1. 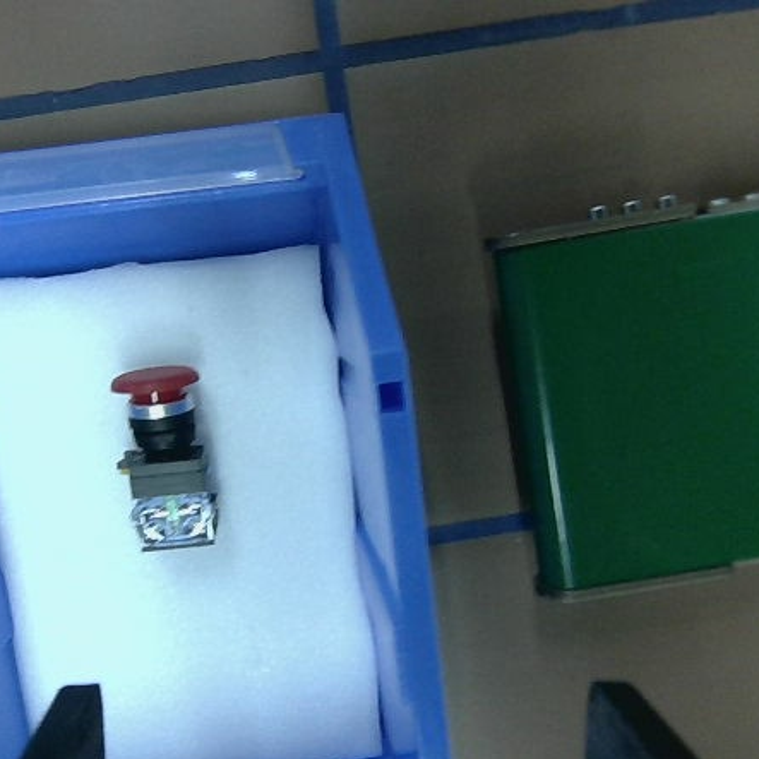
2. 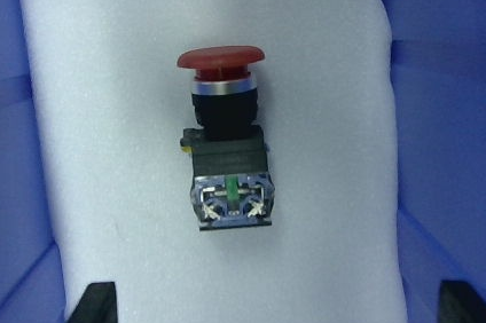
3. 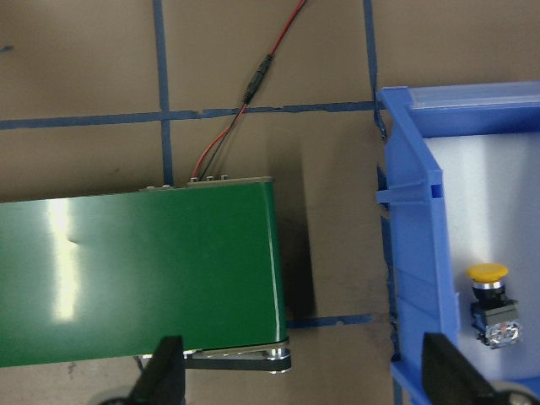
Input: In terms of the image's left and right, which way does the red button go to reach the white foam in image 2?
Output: right
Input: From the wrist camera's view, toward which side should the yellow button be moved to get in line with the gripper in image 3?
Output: left
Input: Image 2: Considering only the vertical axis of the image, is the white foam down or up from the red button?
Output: down
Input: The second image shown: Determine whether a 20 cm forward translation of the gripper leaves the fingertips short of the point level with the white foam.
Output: no
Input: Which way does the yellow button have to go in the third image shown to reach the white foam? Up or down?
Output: up
